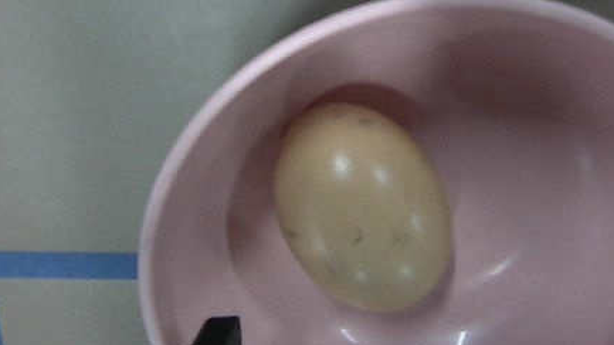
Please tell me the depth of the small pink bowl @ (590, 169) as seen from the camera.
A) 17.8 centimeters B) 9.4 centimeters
A)
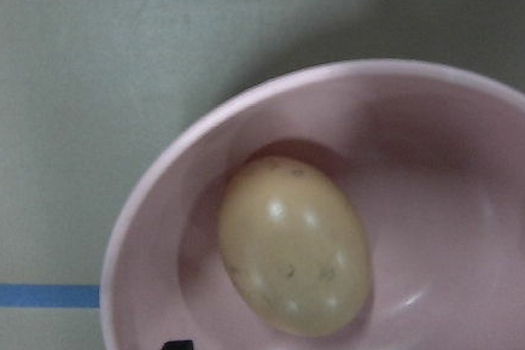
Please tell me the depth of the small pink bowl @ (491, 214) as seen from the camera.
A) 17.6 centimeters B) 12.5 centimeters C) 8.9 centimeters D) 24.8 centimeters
A)
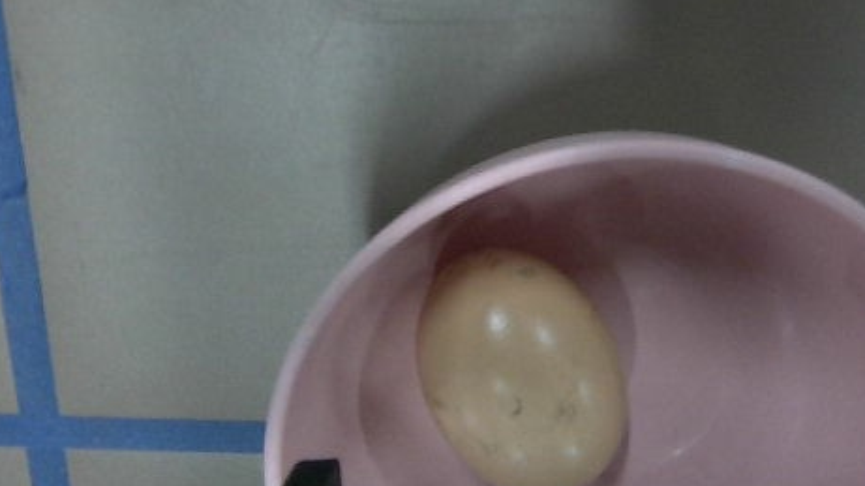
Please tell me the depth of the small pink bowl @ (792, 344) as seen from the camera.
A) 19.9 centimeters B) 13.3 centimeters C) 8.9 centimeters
A)
